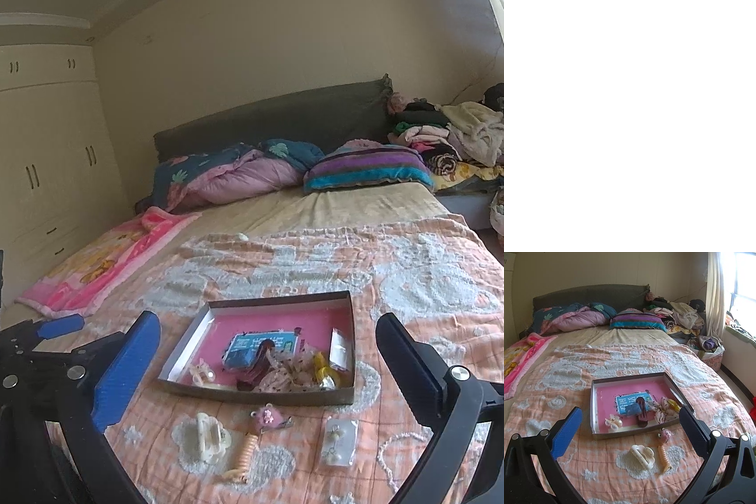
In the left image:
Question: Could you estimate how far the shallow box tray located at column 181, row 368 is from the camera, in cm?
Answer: Roughly 45.0 centimeters

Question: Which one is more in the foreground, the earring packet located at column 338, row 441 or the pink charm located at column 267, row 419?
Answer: The earring packet

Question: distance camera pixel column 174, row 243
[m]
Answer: Roughly 1.149 meters

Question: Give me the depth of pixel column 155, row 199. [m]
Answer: Roughly 1.597 meters

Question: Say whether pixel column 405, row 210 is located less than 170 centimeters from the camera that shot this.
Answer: Yes

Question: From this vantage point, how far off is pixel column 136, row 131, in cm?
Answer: Roughly 254.8 centimeters

